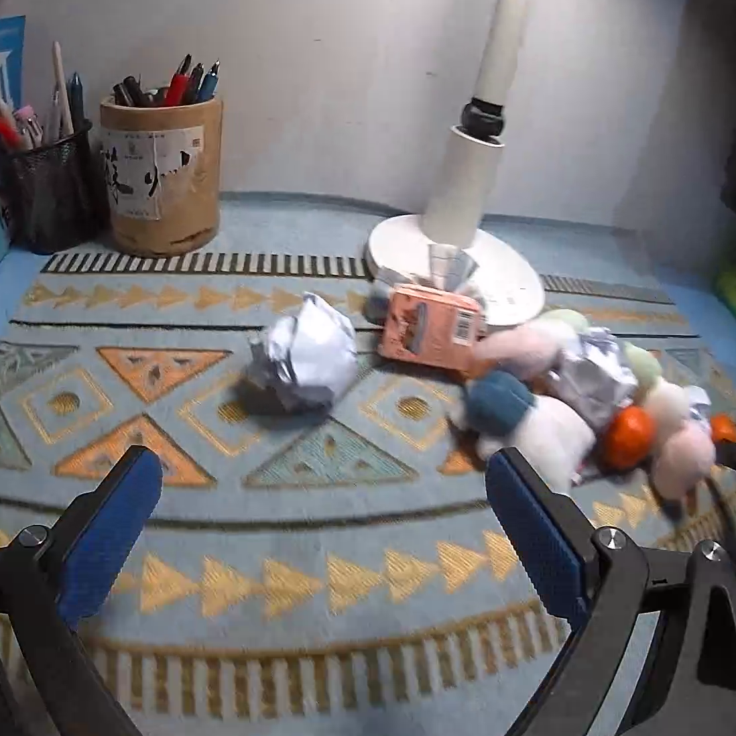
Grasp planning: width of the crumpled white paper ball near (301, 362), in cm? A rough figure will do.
7
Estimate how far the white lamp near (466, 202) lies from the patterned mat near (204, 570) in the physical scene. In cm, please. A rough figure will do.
32
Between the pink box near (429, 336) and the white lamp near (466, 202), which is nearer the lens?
pink box
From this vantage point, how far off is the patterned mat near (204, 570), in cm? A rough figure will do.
15
